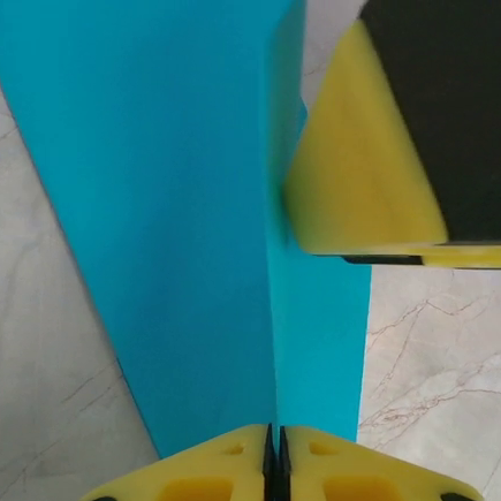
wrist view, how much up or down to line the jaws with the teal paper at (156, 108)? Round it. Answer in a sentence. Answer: In the wrist camera image, the vertical offset of the teal paper from the gripper's pointing line is 6 cm up.
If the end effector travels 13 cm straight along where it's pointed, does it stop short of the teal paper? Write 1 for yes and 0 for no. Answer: 0
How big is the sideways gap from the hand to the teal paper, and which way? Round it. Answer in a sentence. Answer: To be in line with the teal paper, the fingertips should slide 3 cm to the left.
